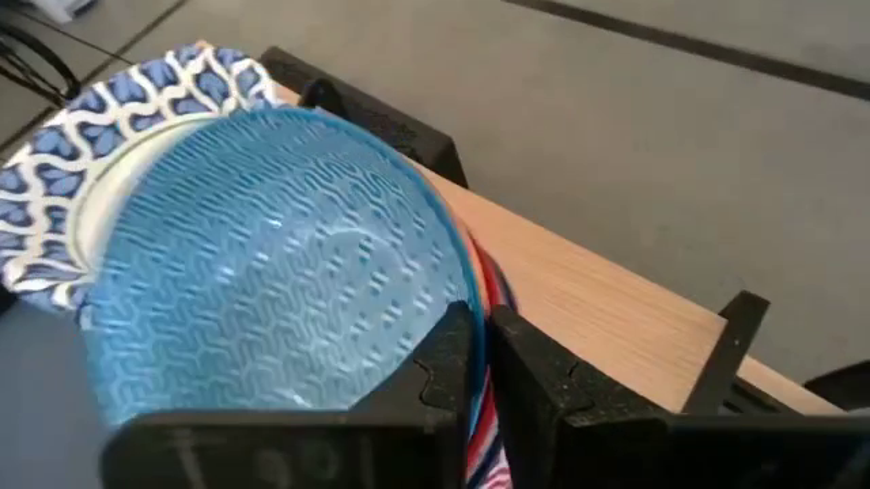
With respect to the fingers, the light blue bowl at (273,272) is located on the left.
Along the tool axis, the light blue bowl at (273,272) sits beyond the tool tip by 40 mm.
